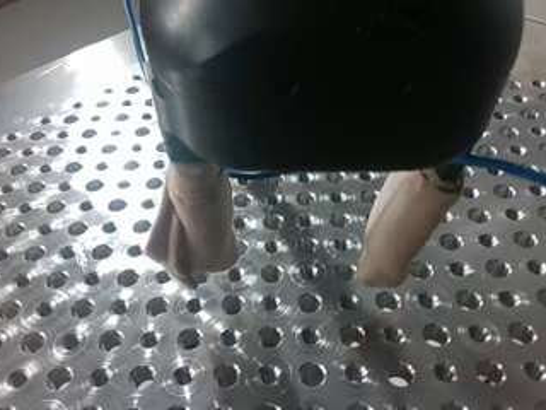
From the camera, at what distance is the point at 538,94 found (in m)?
0.278

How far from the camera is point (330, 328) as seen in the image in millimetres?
181

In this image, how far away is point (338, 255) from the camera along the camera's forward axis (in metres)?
0.205

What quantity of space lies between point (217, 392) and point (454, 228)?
0.115m

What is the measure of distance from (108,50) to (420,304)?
0.877 feet

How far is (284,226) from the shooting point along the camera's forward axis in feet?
0.719

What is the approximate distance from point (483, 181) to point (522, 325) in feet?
0.245

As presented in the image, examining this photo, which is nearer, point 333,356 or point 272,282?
point 333,356

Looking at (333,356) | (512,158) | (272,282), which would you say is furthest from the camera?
(512,158)

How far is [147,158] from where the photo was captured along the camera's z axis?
0.261 meters

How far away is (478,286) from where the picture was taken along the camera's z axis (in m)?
0.190

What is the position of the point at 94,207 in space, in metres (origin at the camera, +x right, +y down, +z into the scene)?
(-0.081, 0.001, 0.237)

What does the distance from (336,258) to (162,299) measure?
0.069 m

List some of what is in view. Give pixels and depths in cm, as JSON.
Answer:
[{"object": "perforated metal table", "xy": [9, 282], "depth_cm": 20.7}]

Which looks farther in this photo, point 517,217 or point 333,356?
point 517,217

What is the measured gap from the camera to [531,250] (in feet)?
0.658

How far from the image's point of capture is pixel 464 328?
177mm

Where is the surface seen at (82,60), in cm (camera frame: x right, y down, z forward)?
(-12.3, -9.3, 34.1)
